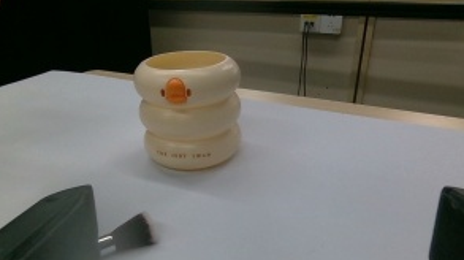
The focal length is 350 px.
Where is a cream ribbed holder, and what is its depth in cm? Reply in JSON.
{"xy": [187, 81], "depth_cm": 29.5}
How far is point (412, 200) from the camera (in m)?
0.294
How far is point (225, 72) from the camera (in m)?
0.311
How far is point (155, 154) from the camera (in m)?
0.344
